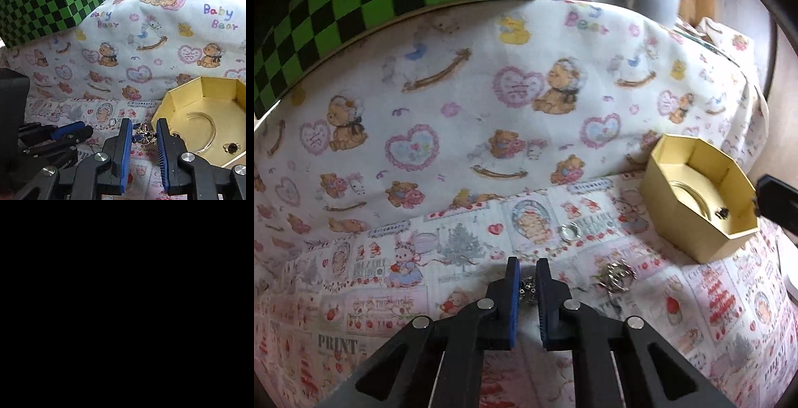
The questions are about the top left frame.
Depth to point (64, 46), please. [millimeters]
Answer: 237
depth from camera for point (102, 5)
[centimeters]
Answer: 21.1
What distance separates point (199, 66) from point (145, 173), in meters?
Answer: 0.143
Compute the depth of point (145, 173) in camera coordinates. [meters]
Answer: 0.185
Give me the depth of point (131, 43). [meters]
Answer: 0.202
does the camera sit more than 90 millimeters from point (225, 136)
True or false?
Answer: True
